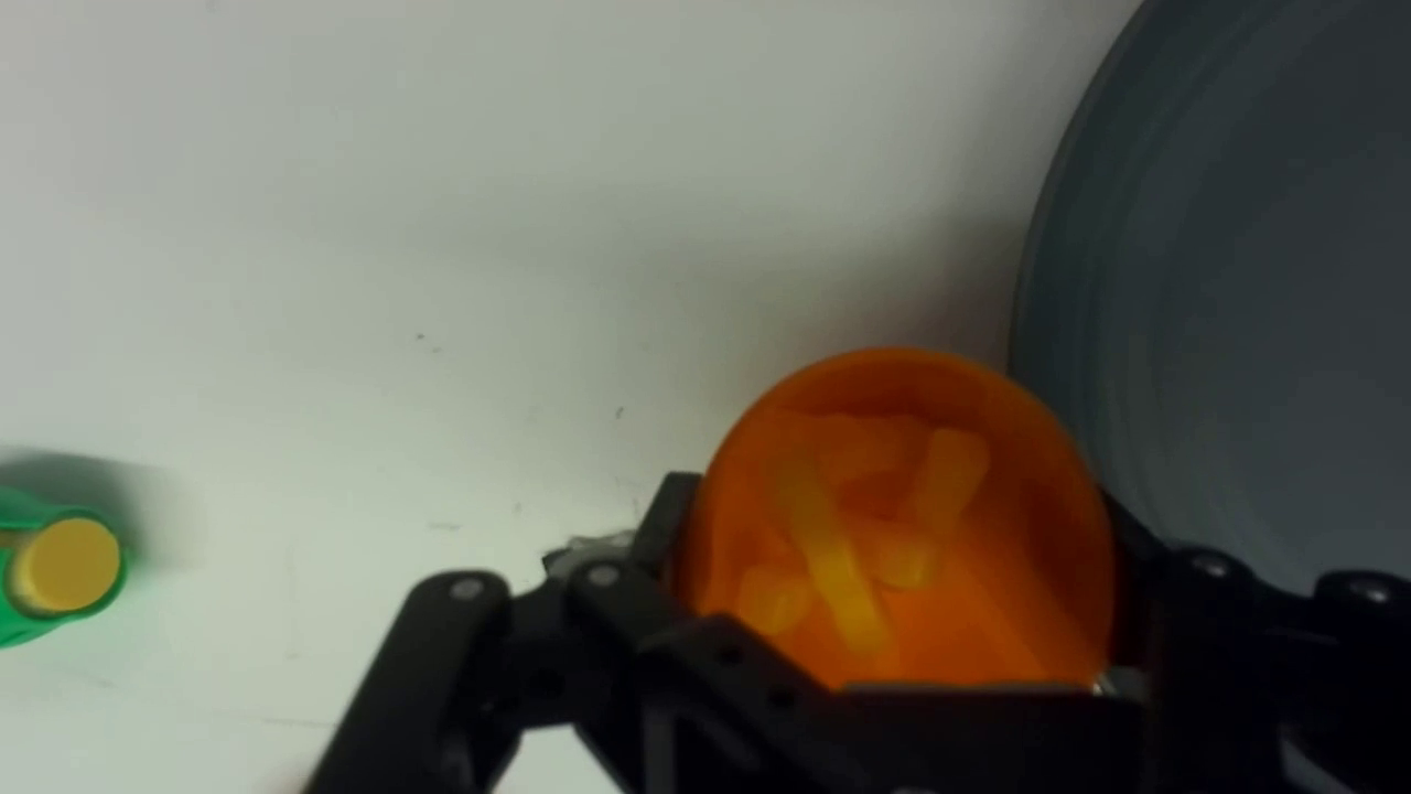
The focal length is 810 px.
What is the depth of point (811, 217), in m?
0.20
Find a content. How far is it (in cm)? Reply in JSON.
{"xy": [837, 573], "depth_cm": 14.2}
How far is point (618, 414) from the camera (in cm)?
22.1
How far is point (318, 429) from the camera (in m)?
0.23
